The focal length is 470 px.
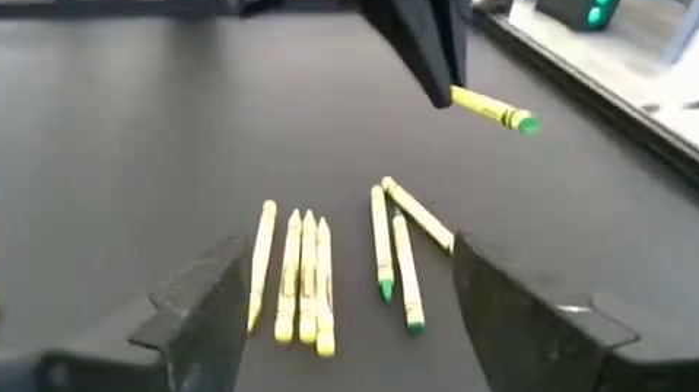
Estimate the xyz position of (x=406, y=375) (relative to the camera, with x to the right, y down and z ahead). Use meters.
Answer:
(0.027, 0.086, 0.234)

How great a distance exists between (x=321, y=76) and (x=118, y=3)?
27.3cm

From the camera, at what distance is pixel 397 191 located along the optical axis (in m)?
0.332

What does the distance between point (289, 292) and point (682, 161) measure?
1.099ft

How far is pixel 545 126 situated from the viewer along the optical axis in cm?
43.6

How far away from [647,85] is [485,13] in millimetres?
2406

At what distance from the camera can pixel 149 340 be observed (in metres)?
0.060

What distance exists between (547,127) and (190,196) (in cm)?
31.4

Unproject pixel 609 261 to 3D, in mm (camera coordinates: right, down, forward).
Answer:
(162, 41, 312)

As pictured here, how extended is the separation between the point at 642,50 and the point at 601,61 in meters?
0.401

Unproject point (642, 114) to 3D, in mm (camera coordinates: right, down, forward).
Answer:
(256, -72, 434)

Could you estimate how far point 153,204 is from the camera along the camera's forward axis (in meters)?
0.301

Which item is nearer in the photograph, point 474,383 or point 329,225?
point 474,383

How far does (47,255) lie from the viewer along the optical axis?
258 millimetres

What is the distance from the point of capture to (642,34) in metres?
3.137

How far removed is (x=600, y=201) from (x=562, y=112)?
5.20 inches

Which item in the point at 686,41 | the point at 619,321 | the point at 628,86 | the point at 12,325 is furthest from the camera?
the point at 686,41

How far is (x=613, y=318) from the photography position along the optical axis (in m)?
0.069

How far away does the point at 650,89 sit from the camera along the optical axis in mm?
2533

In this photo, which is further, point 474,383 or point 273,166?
point 273,166

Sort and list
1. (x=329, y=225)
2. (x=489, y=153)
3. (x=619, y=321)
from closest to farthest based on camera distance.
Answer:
(x=619, y=321), (x=329, y=225), (x=489, y=153)

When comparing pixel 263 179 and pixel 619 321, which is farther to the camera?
pixel 263 179

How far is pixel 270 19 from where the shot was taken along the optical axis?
0.572 meters
